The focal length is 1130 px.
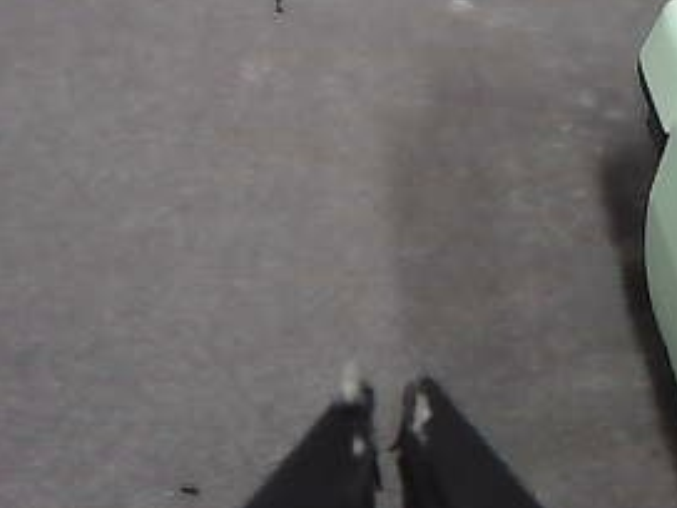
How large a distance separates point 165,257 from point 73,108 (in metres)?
0.086

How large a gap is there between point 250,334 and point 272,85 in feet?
0.422

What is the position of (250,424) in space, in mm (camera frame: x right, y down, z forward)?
(-21, 41, 281)

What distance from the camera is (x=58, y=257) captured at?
12.82 inches

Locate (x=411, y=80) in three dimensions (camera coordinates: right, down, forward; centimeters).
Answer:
(2.7, -6.4, 41.3)

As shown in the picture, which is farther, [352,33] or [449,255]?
[352,33]

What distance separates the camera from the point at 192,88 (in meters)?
0.400

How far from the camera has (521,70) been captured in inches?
16.62

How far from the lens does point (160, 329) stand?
0.305 meters

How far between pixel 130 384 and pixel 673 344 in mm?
136

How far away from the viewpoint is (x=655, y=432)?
0.284 m

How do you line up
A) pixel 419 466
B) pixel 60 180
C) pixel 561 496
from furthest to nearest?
pixel 60 180, pixel 561 496, pixel 419 466

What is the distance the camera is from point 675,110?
0.278 metres

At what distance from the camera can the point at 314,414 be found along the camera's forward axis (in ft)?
0.935

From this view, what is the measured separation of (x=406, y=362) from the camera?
30.0 cm

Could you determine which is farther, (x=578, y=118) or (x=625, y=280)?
(x=578, y=118)

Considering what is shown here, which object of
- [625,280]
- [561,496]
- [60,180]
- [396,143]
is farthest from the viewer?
[396,143]

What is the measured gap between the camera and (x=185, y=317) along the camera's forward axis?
309mm

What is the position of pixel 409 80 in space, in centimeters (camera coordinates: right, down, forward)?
(2.6, -6.4, 41.3)

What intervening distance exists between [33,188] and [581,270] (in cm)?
16.7

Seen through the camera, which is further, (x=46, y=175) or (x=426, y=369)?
(x=46, y=175)

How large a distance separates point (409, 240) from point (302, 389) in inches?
2.73

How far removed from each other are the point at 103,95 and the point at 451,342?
0.533 feet
